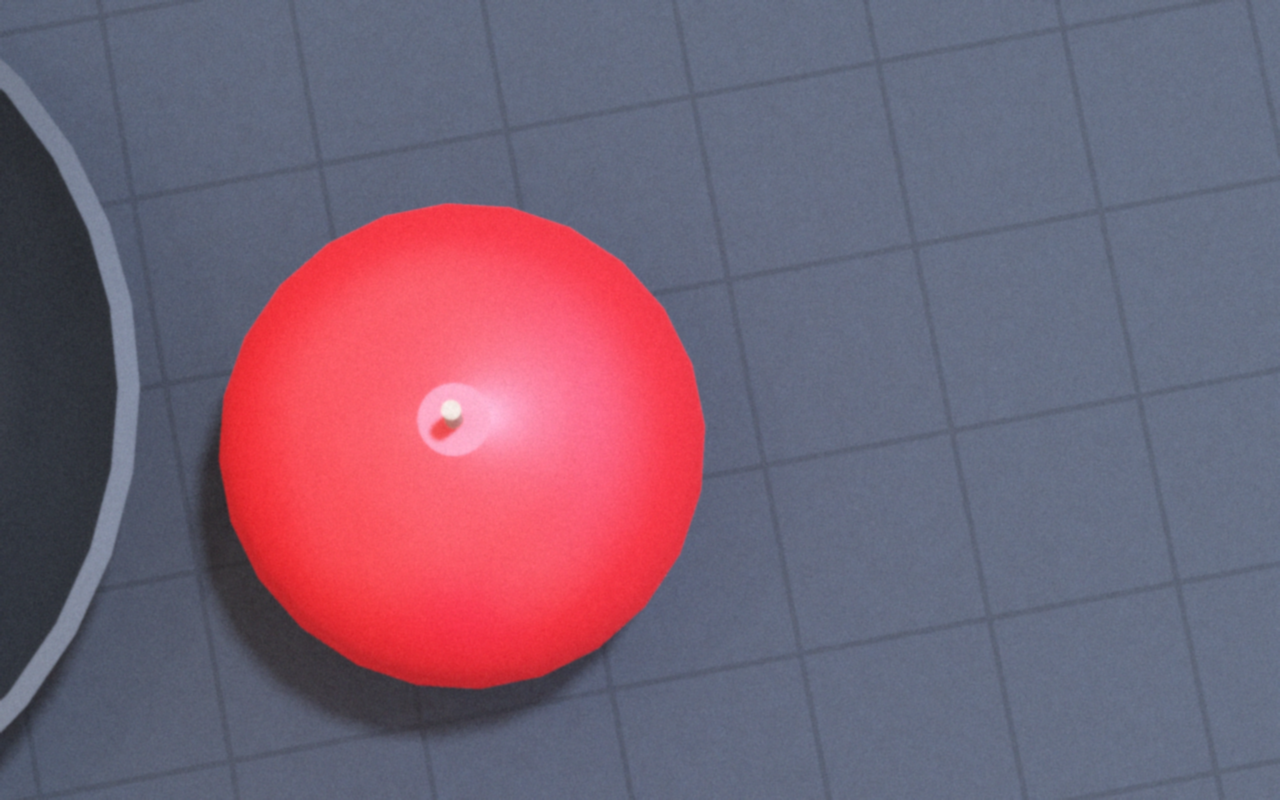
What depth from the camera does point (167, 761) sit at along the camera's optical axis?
1.773 feet

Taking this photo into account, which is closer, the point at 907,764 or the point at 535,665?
the point at 535,665

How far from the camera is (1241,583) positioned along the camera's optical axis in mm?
545

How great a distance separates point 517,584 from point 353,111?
0.315 ft

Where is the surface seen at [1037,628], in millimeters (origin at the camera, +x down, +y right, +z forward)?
(33, 58, 544)

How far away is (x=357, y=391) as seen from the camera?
0.49 m

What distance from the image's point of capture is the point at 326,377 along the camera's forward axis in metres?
0.49

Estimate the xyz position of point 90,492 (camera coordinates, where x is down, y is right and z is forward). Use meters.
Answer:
(0.013, -0.076, 0.516)

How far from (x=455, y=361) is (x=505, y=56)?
0.08 metres

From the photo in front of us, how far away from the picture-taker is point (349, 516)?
0.49m

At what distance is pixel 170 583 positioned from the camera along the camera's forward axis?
0.54m

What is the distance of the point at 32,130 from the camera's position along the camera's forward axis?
1.696ft

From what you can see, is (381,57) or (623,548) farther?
(381,57)

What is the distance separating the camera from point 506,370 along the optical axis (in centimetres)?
48.7

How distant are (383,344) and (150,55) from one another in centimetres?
8.8

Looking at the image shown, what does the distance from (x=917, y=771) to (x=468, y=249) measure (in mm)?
107

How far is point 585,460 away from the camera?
488 mm

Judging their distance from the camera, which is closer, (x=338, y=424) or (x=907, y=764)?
(x=338, y=424)

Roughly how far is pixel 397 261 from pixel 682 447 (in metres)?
0.05

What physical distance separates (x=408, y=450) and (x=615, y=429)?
0.091ft

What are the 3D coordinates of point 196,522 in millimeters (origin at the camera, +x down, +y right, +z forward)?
(18, -65, 545)
